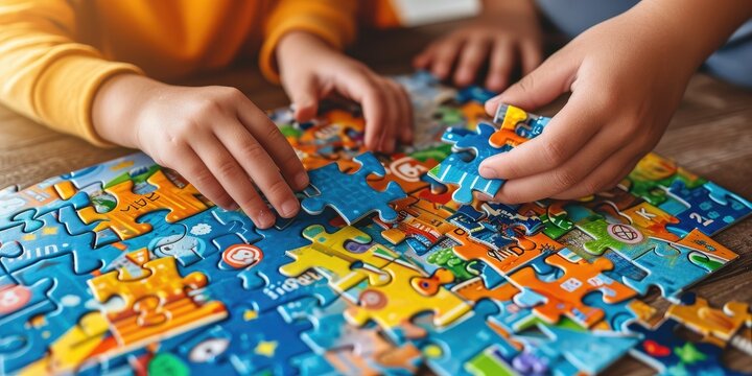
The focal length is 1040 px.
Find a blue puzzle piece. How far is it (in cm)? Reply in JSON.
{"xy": [352, 191], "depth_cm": 51.7}
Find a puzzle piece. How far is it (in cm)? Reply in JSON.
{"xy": [155, 302], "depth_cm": 45.3}
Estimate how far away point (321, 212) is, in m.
0.510
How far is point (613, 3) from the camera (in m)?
0.698
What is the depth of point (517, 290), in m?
0.468
